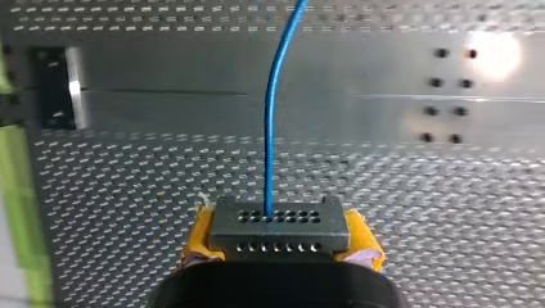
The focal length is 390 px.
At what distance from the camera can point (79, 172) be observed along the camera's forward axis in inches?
19.91

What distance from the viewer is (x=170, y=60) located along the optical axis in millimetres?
442

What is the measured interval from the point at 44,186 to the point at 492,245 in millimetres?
574

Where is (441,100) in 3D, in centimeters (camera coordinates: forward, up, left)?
(41.7, 6.9, -18.0)

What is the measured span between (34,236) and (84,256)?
0.076m

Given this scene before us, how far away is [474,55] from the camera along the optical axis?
1.306ft

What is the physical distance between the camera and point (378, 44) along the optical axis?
16.02 inches

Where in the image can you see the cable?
(273,128)

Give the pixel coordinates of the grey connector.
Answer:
(279, 225)

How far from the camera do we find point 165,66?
1.460 ft

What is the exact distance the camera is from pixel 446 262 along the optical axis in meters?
0.479

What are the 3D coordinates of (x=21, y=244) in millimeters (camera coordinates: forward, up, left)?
(556, -114, 362)

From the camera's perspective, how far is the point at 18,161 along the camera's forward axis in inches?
20.15

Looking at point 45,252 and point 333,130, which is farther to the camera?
point 45,252

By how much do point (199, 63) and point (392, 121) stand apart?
226 mm

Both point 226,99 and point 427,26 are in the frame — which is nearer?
point 427,26

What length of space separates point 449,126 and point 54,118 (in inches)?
18.34

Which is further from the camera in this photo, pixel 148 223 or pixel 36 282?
pixel 36 282

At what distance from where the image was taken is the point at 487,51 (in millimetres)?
395
